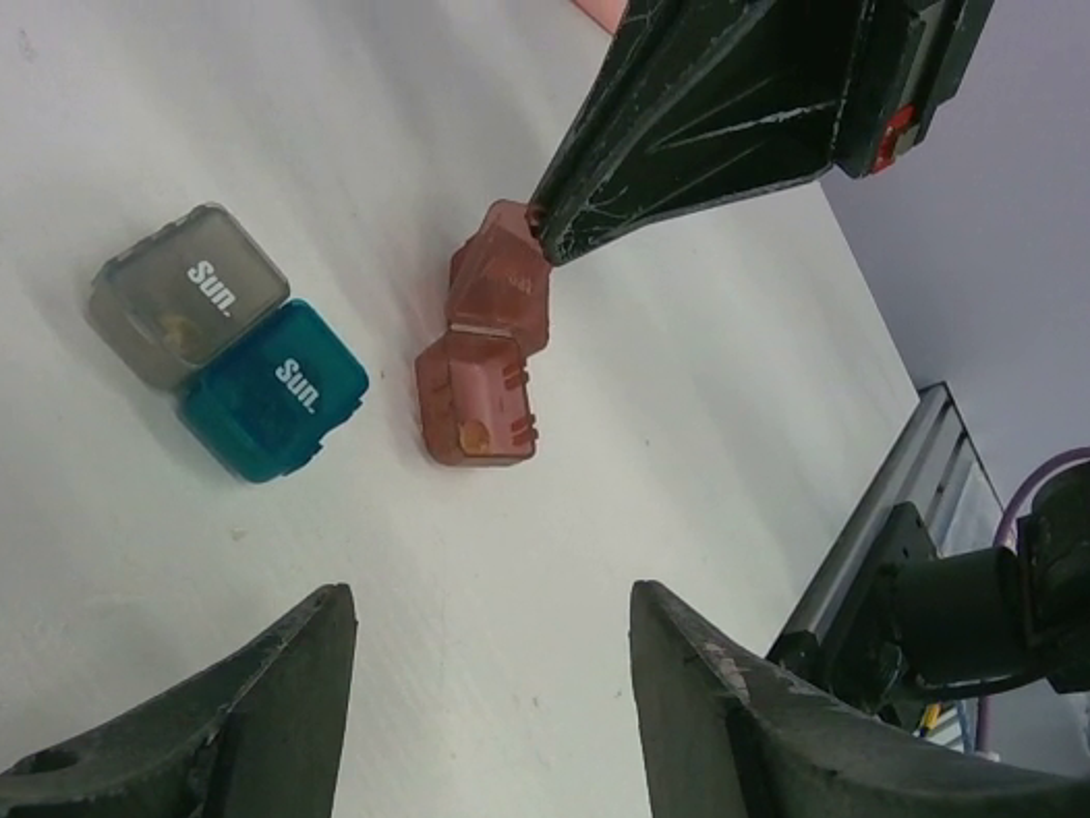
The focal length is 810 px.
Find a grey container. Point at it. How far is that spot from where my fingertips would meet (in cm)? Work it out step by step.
Where the fingertips would meet: pixel (488, 600), depth ≈ 14.9 cm
Grey container: pixel (195, 284), depth ≈ 17.7 cm
Ahead = object depth − fingertip depth = 17.7 − 14.9 = 2.8 cm
Right of the fingertips ≈ -6.5 cm
Down from the fingertips ≈ -6.6 cm
Straight-line distance = √(ahead² + right² + down²) = √(2.8² + (-6.5)² + (-6.6)²) = 9.7 cm
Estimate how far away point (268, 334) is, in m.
0.186
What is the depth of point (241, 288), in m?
0.185
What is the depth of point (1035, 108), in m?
0.546
